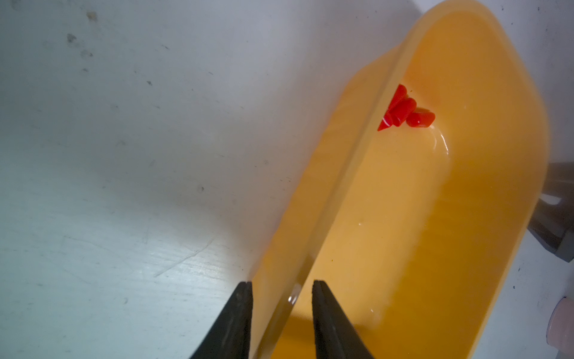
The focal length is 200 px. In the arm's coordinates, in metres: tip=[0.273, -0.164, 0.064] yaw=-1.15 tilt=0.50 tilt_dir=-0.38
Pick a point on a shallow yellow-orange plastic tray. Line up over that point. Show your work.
Shallow yellow-orange plastic tray: at (409, 211)
Spot straight below the gripper: (283, 291)
Error right in the picture ≈ 0.147 m
Error up in the picture ≈ 0.007 m
Picture right, in the arm's axes = (cos(yaw), sin(yaw)) = (cos(-1.15), sin(-1.15)) = (0.408, -0.913)
Picture up, in the arm's axes = (-sin(yaw), cos(yaw)) = (0.913, 0.408)
Move = error right * picture right + error up * picture up = 0.147 * (0.408, -0.913) + 0.007 * (0.913, 0.408) = (0.066, -0.131) m
Goal = tip + move = (0.273, -0.164) + (0.066, -0.131) = (0.339, -0.295) m
Length of the move = sqrt(0.066^2 + (-0.131)^2) = 0.147 m
Lined up to begin with (within 0.02 m)? 0.147 >= 0.02, so no
